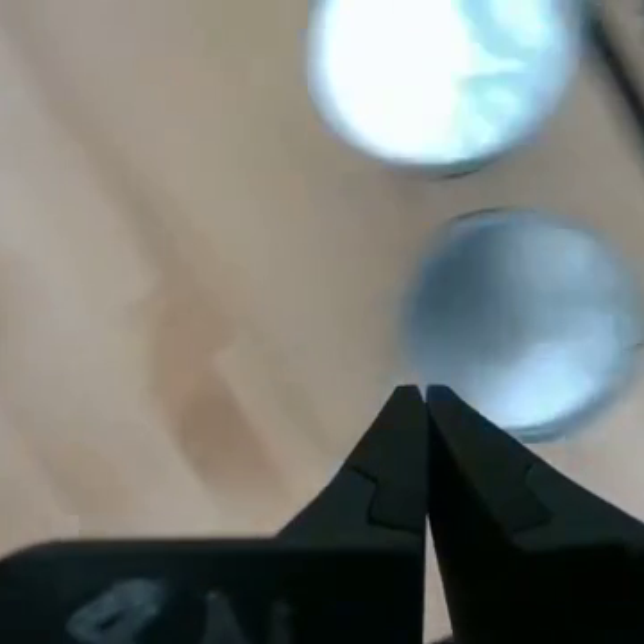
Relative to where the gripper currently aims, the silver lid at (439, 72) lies 10 millimetres to the right and 63 millimetres up.
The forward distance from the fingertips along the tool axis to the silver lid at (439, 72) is 73 millimetres.
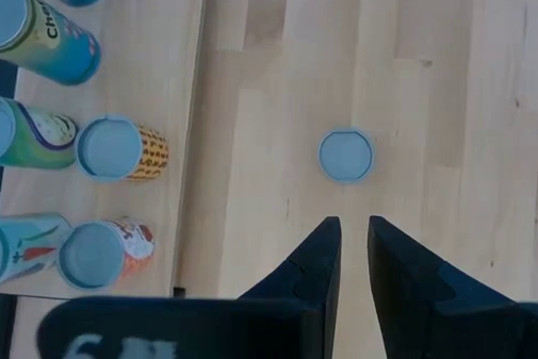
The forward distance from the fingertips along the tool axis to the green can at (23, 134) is 202 millimetres.
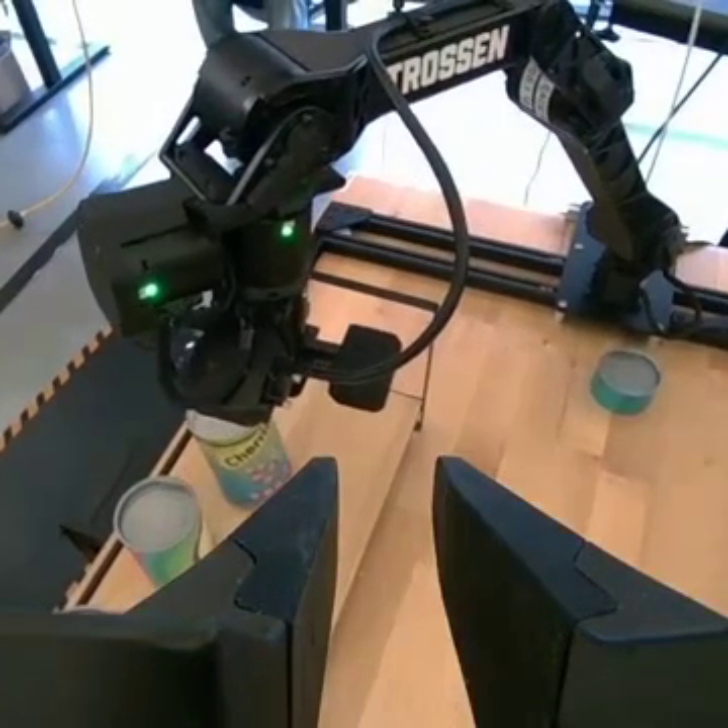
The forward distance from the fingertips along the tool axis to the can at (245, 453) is 394 millimetres.
